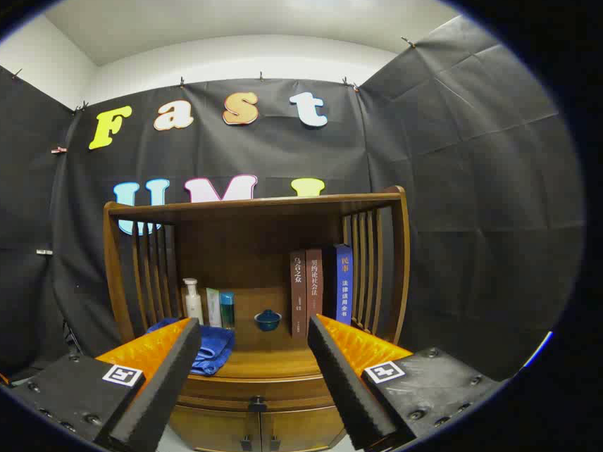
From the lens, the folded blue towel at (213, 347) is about 37.8 centimetres away.
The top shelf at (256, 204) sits 36.3 centimetres from the camera.
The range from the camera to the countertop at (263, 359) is 42.4 centimetres.
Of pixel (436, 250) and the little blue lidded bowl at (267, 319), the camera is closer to the little blue lidded bowl at (267, 319).
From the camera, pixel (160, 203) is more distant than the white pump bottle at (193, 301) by 40.9 centimetres.
